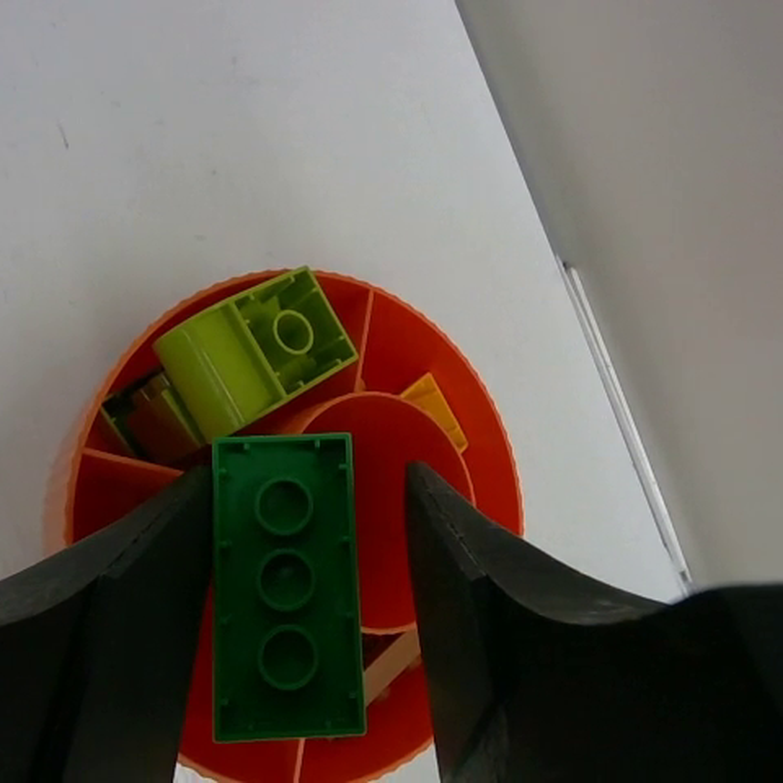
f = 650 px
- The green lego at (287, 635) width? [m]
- About 0.030 m.
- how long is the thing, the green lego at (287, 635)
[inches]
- It comes to about 2.4 in.
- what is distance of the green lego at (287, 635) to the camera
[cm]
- Roughly 13.5 cm.
